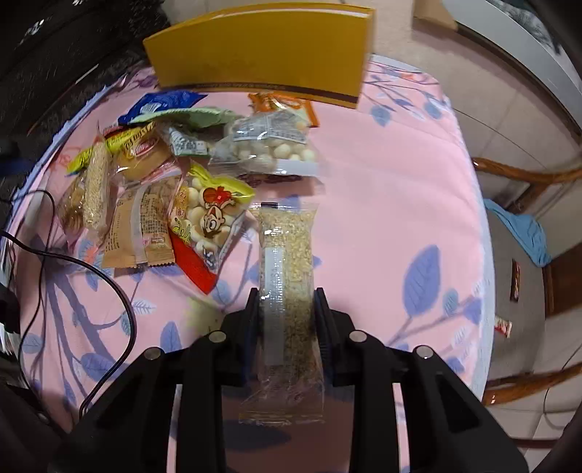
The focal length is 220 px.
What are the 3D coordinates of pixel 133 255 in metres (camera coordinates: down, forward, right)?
(0.013, 0.138, -0.116)

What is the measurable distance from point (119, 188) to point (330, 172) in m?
0.224

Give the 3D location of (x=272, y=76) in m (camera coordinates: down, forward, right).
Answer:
(-0.200, 0.223, -0.019)

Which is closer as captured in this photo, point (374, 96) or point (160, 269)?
point (160, 269)

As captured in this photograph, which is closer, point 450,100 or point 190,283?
point 190,283

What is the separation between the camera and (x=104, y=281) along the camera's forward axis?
0.487ft

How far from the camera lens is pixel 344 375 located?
6.3 cm

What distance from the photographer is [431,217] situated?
16.2 centimetres

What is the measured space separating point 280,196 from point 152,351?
0.143 meters

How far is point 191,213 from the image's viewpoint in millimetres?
142

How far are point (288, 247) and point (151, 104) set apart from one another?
10.15 inches

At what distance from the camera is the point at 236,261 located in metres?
0.153

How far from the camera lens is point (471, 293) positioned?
0.130 meters

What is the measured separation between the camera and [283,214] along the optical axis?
0.131m

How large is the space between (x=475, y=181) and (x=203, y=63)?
372 mm

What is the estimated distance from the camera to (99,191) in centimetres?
15.0

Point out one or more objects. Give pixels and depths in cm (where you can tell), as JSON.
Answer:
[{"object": "floor", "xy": [463, 136]}, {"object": "long clear-wrapped sesame bar", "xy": [287, 262]}, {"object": "blue cloth", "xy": [520, 229]}, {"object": "yellow box", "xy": [262, 47], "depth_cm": 18.7}, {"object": "cartoon peanut packet", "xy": [207, 218], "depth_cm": 13.7}]

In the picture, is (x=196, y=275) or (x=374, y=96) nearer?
(x=196, y=275)
